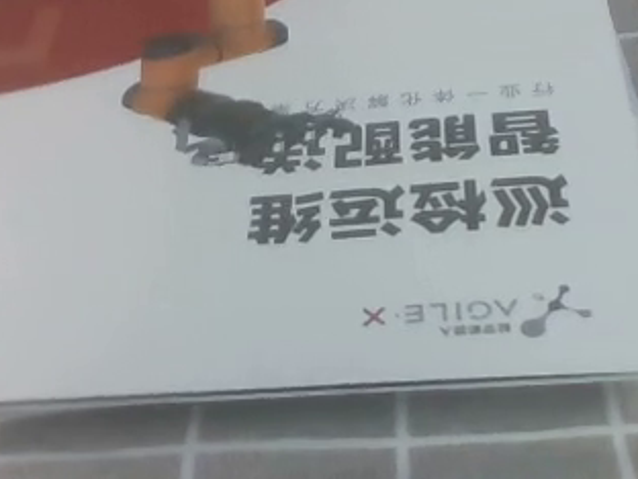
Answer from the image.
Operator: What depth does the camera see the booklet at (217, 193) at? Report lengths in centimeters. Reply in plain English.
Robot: The distance from the camera to the booklet at (217, 193) is 31.2 centimeters.
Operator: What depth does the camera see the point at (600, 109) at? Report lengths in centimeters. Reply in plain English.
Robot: The distance from the camera to the point at (600, 109) is 31.8 centimeters.
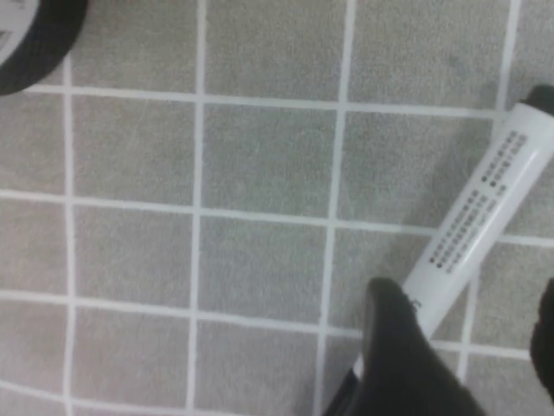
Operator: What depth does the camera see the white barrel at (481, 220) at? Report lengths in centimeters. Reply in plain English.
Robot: The distance from the camera to the white barrel at (481, 220) is 15.8 centimeters.
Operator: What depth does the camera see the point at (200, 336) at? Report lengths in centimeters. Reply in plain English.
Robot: The distance from the camera to the point at (200, 336) is 19.7 centimeters.
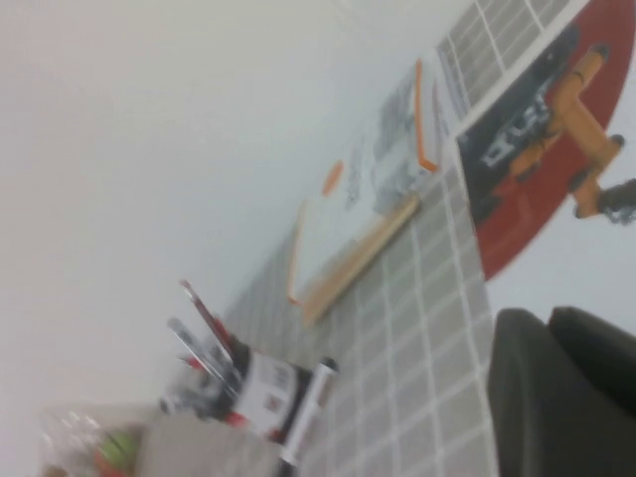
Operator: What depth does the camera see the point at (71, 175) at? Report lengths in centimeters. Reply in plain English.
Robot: The distance from the camera to the point at (71, 175) is 93.8 centimeters.
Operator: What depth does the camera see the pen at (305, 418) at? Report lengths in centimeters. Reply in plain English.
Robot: The distance from the camera to the pen at (305, 418) is 61.0 centimeters.
